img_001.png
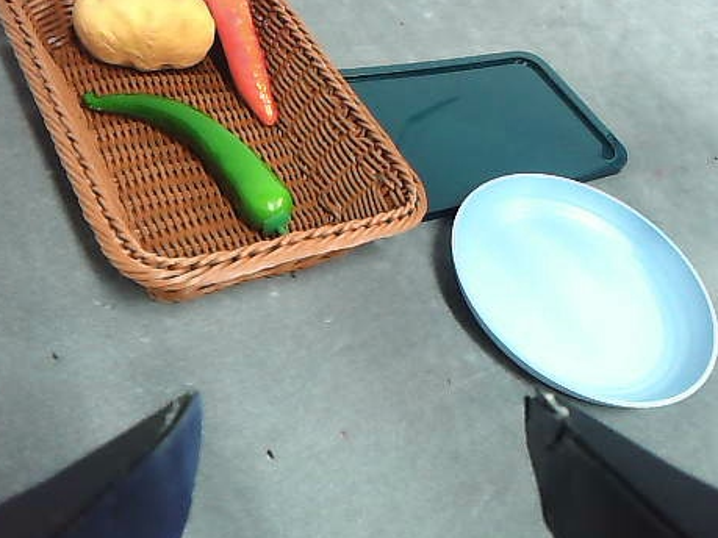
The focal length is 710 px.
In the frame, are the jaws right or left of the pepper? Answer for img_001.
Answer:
right
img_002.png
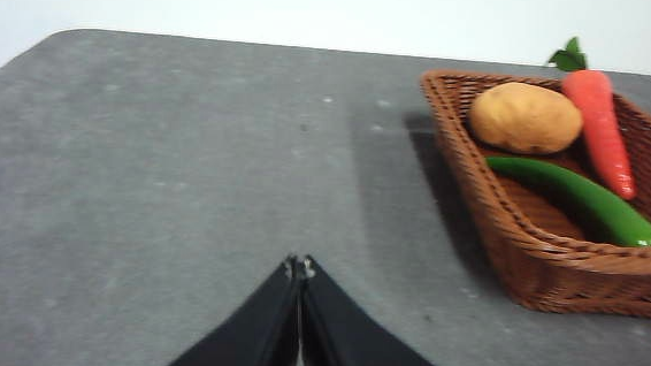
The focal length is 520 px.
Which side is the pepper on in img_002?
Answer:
right
